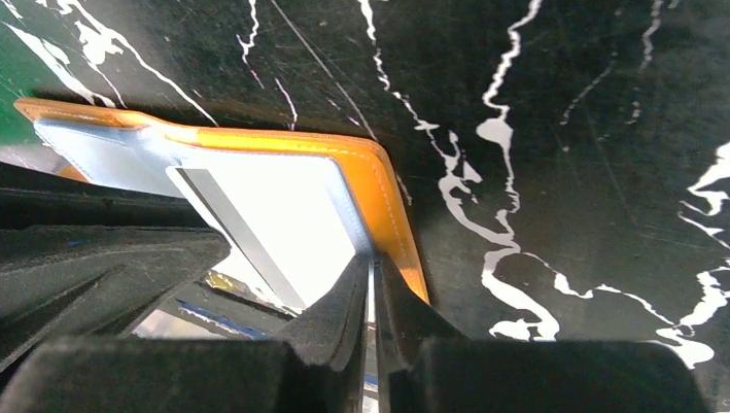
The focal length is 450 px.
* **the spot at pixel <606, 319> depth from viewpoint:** 12.8 centimeters.
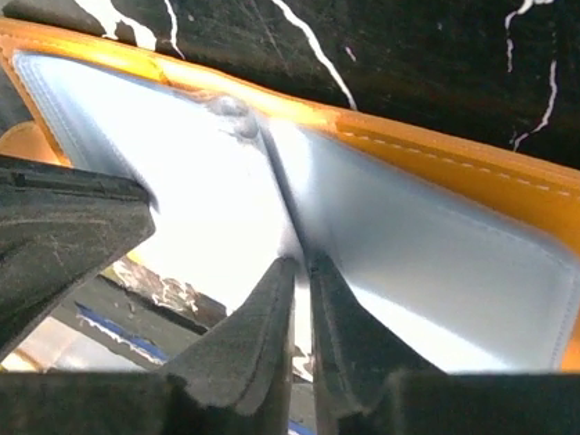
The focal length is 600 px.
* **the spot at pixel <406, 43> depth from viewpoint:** 8.8 centimeters.
